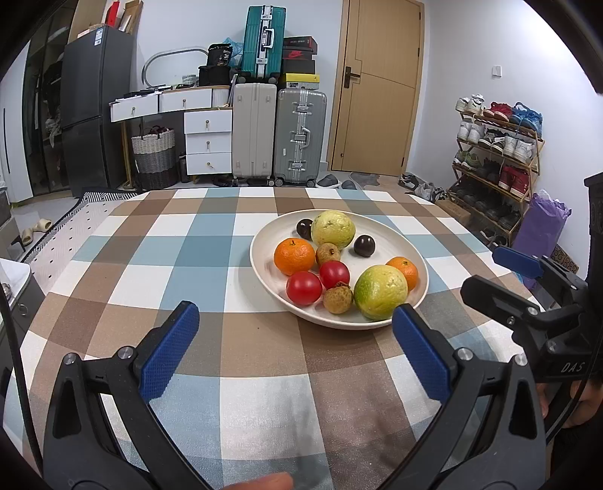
- Say whether pixel (378, 231) is located less than 20 cm from the camera that shot this.
- No.
- Say whether the checkered desk at (151, 264) is located less than 51 cm from the camera that shot this.
- Yes.
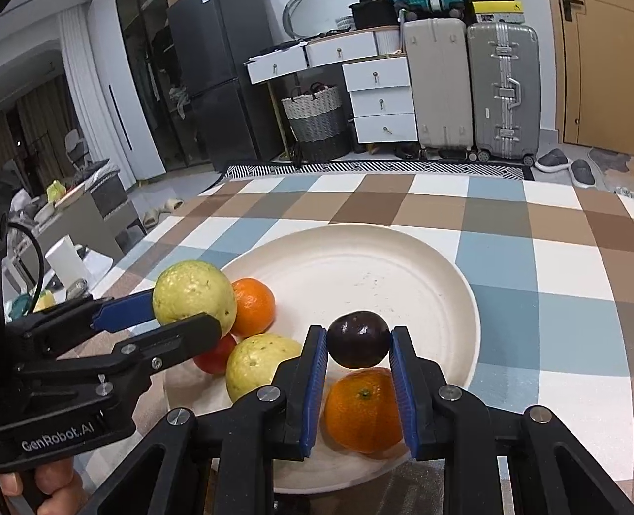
- Say whether the dark plum at (359, 339) is located less than 20 cm from the camera that shot this.
- Yes.
- Say whether pixel (234, 207) is located less than 88 cm from the camera that shot this.
- Yes.
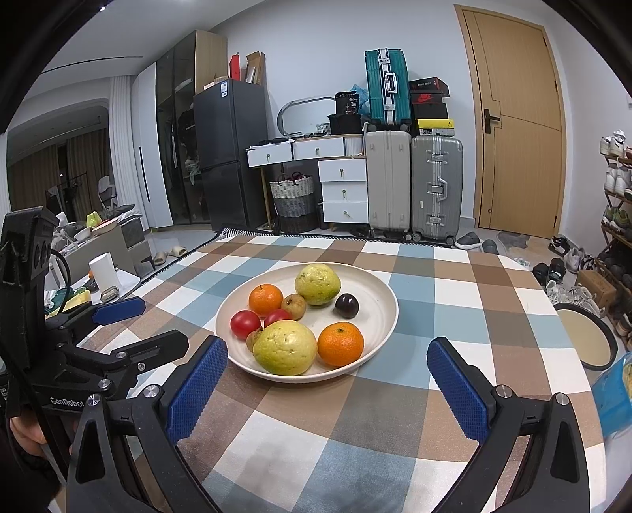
- Say whether pixel (488, 98) is located less than 71 cm from the camera that shot this.
- No.
- Say whether pixel (416, 137) is located less than 80 cm from the camera that shot this.
- No.
